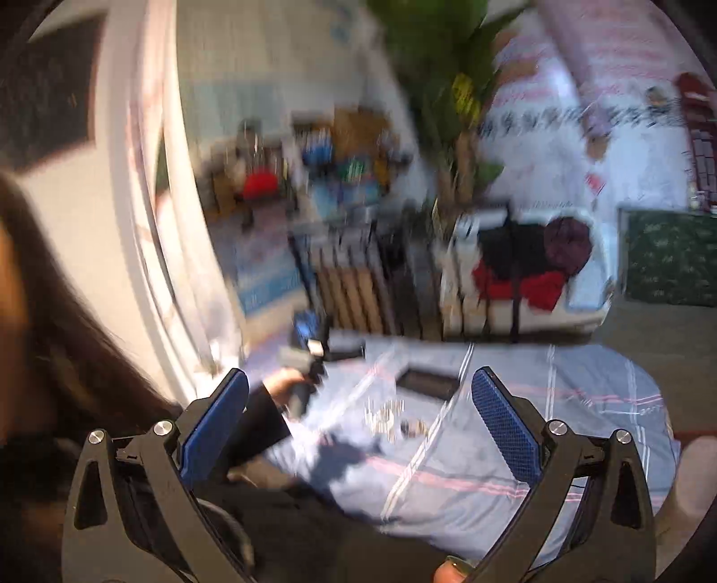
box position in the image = x=429, y=381
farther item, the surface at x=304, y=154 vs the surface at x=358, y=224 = The surface at x=304, y=154
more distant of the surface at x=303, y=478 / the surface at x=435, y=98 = The surface at x=435, y=98
